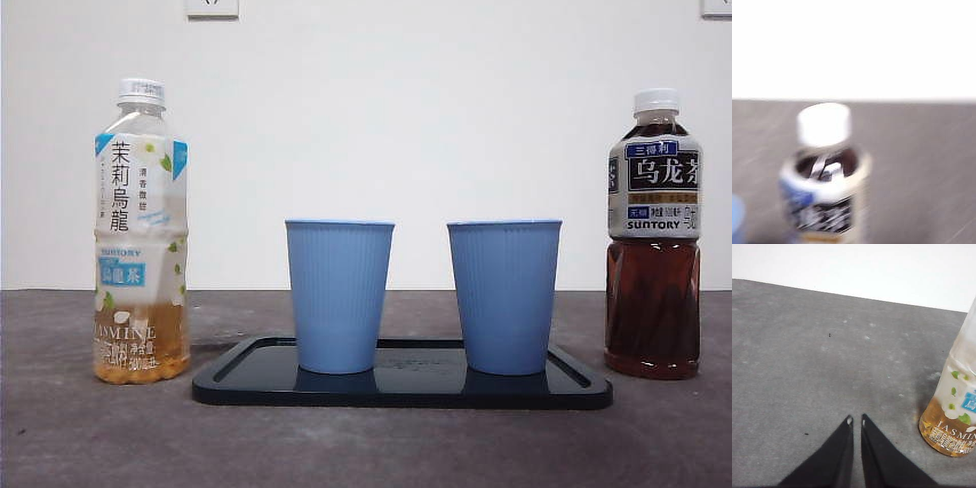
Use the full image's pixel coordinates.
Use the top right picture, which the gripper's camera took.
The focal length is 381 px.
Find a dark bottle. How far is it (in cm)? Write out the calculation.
Position in the image: (825, 197)
Opposite edges: (780, 186), (866, 190)
Apparent size = sqrt((866 - 780)^2 + (190 - 186)^2) = 86 px
True size: about 5.8 cm
Distance = focal length * true size / apparent size = 381 * 5.8 / 86 = 25.7 cm
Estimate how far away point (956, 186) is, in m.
0.503
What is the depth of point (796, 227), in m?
0.268
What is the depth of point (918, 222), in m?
0.454
